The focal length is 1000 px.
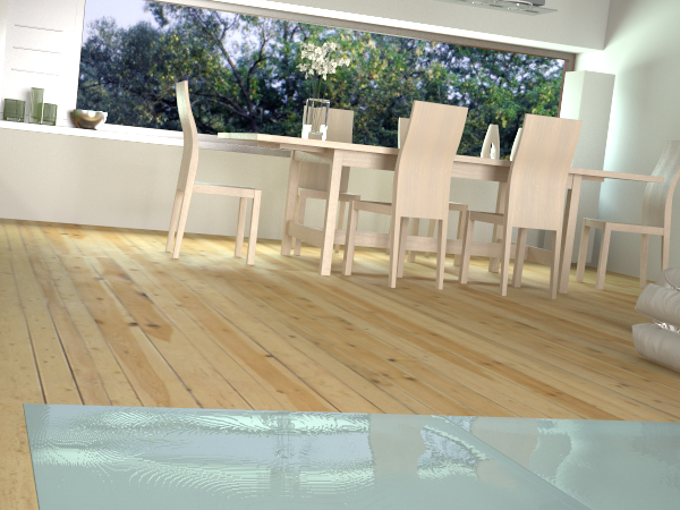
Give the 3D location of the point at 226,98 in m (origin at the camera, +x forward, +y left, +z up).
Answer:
(7.90, 0.90, 1.24)

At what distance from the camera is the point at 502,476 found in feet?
7.45

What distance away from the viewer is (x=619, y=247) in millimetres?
8130

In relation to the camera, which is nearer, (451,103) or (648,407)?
(648,407)

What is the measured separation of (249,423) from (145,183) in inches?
202

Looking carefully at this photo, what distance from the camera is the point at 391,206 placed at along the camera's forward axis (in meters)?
5.53

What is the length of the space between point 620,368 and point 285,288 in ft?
5.80

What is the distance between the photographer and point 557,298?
5.87 metres

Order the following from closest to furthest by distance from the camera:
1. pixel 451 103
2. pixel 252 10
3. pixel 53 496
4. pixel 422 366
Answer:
pixel 53 496 < pixel 422 366 < pixel 252 10 < pixel 451 103

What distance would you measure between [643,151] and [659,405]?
16.6ft

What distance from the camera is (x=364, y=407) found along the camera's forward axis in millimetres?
2747

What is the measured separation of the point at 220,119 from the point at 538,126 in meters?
3.08

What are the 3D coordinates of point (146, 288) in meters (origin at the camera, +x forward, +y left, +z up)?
(4.45, 0.87, -0.15)

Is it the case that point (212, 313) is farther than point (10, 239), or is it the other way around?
point (10, 239)

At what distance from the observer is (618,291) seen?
21.8ft

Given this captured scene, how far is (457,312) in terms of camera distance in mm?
4828

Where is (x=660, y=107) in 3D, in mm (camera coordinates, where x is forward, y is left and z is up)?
(7785, -2412, 1121)

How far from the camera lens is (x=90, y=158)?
7.17 m

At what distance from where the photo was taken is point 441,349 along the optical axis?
378cm

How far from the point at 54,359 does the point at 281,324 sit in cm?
121

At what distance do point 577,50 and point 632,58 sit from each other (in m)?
0.63

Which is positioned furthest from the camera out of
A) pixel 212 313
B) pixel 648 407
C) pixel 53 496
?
pixel 212 313

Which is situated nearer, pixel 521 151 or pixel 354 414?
pixel 354 414
